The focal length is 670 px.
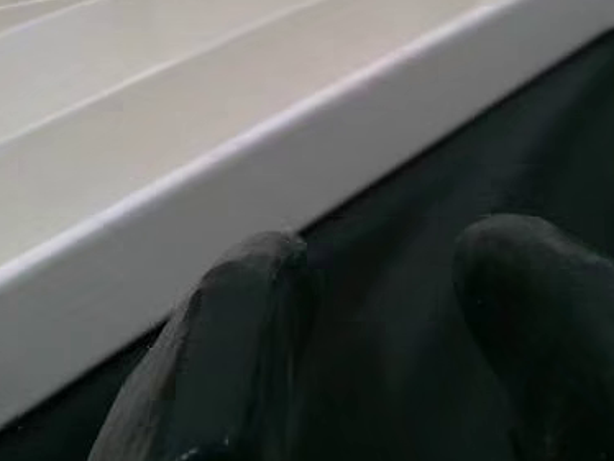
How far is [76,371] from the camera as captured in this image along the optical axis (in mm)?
140

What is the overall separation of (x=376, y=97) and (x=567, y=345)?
0.099 metres

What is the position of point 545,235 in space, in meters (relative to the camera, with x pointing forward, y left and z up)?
(0.083, -0.030, -0.001)

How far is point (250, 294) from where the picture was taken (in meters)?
0.074

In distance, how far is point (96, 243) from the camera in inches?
4.93

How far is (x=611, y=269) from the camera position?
0.073 m

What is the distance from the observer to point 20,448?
0.139 m

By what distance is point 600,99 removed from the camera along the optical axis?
0.639 ft

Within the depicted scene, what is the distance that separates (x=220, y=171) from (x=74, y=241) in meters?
0.032

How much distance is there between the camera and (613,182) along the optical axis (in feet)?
0.558

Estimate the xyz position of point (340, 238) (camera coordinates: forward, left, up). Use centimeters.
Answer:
(16.6, -0.8, -0.2)

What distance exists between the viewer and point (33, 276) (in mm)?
121

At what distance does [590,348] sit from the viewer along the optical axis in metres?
0.065

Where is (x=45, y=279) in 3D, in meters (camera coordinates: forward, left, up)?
(0.122, 0.047, -0.009)

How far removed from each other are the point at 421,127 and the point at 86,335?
96 millimetres

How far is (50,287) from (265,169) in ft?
0.159
